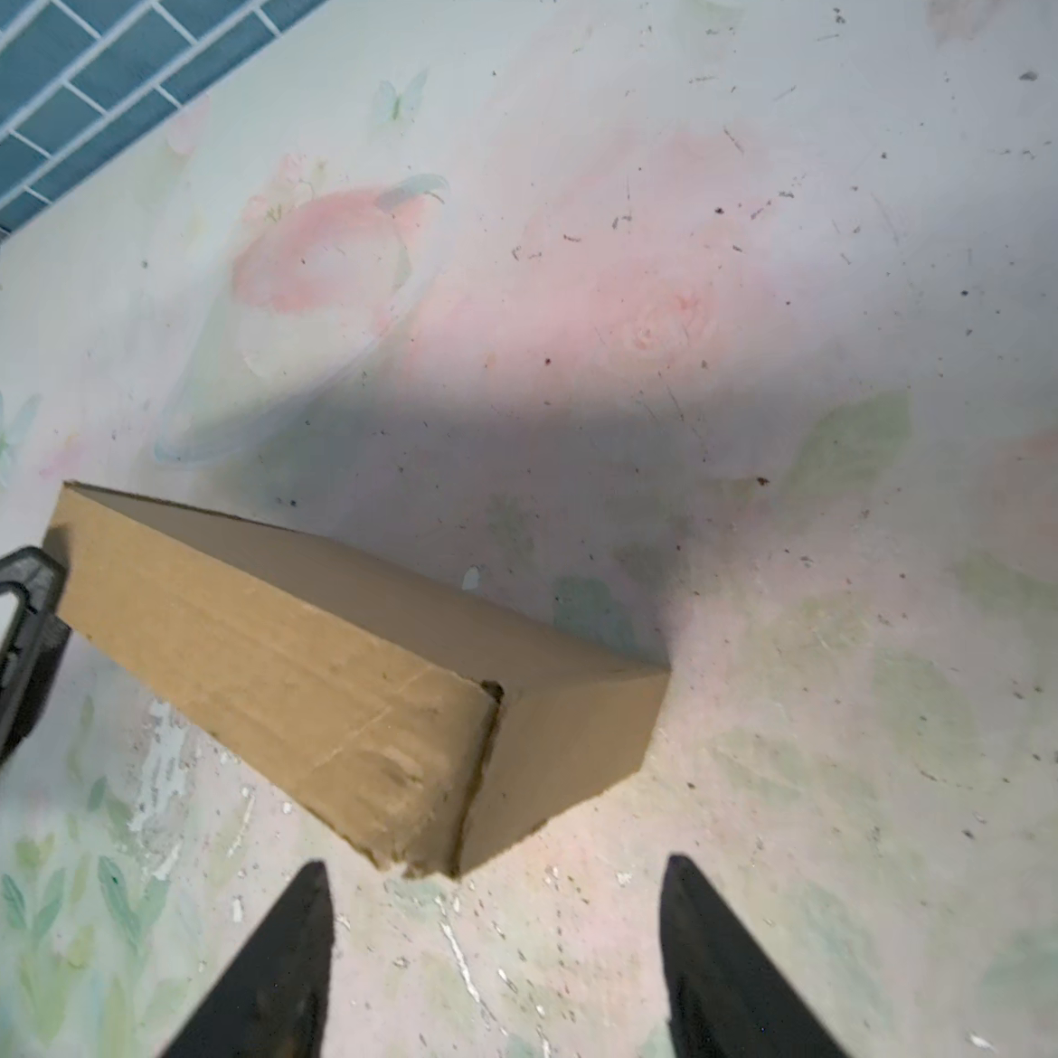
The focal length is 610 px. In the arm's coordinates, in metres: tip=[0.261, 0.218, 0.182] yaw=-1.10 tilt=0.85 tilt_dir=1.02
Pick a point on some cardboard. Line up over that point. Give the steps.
Cardboard: pixel (433, 721)
Spot straight below the gripper: (707, 768)
Offset right in the picture ≈ -0.029 m
Offset up in the picture ≈ 0.022 m
Picture right, in the arm's axes = (cos(yaw), sin(yaw)) = (cos(-1.10), sin(-1.10)) = (0.454, -0.891)
Picture up, in the arm's axes = (-sin(yaw), cos(yaw)) = (0.891, 0.454)
Move = offset right * picture right + offset up * picture up = -0.029 * (0.454, -0.891) + 0.022 * (0.891, 0.454) = (0.006, 0.036) m
New position = tip + move = (0.261, 0.218) + (0.006, 0.036) = (0.267, 0.254) m
Distance to move = sqrt(0.006^2 + 0.036^2) = 0.036 m
Lined up to begin with (within 0.02 m)? 0.036 >= 0.02, so no
